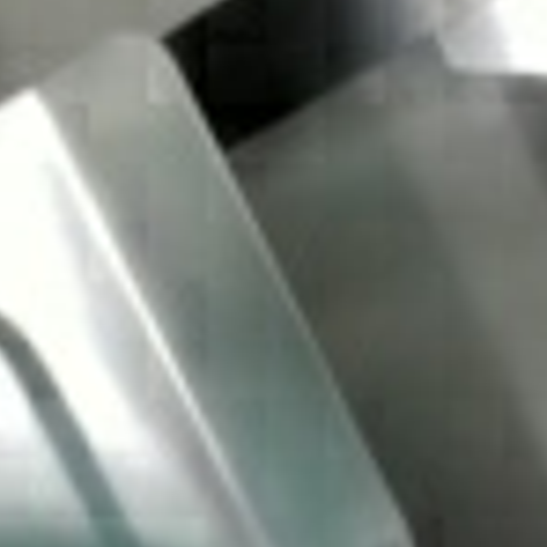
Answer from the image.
Give me the range from the camera to point 136,18. I need it in centimetres.
=> Approx. 25.3 cm
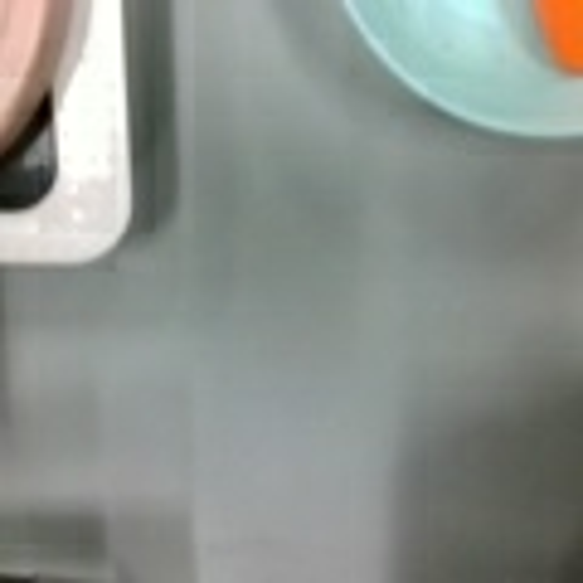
Give me the range from the camera to point 308,284. I need it in centimetres.
=> Approx. 25.0 cm
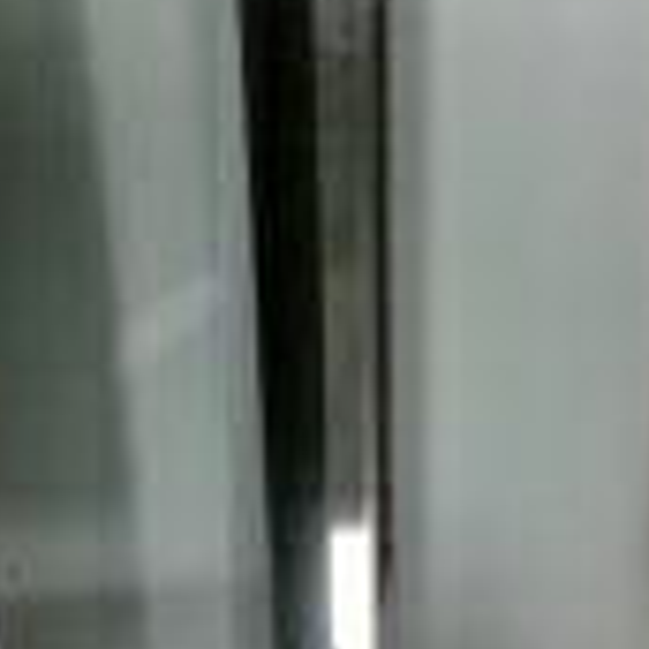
Give me the range from the camera to point 539,162. I need it in centimetres.
=> Approx. 30.9 cm
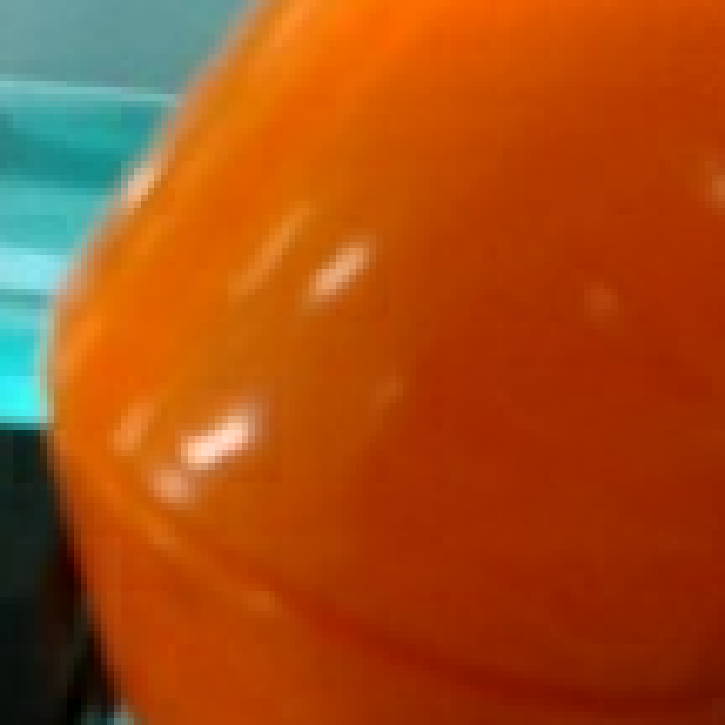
Give me the range from the camera to point 50,97. I need it in centimetres.
=> Approx. 11.2 cm
